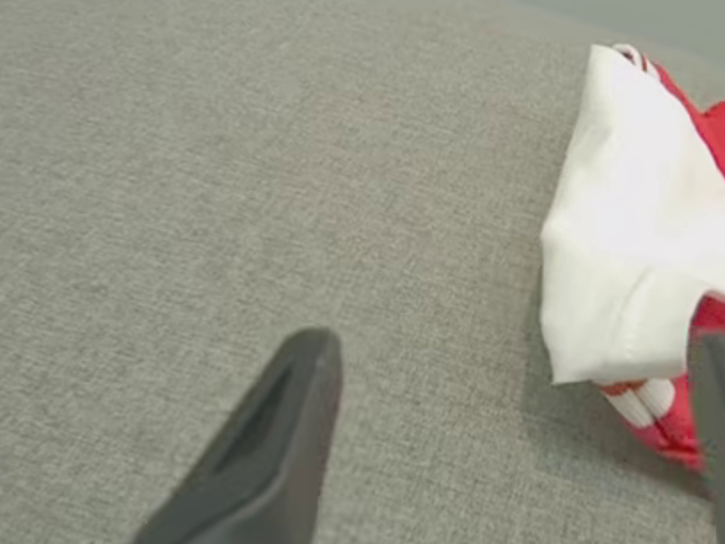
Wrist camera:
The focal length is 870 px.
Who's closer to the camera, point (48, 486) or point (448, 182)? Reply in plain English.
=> Of point (48, 486) and point (448, 182), the lower depth value goes to point (48, 486).
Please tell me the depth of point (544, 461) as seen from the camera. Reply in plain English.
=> The estimated depth of point (544, 461) from the camera is 8.0 in.
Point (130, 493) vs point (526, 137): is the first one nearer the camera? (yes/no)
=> yes
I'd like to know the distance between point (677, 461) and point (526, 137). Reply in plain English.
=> The Euclidean distance from point (677, 461) to point (526, 137) measures 6.1 in.
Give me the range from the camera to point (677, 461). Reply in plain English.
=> In this image, the depth of point (677, 461) is roughly 7.7 in.
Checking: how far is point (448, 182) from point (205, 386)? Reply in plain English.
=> The 3D distance between point (448, 182) and point (205, 386) comes to 4.5 in.
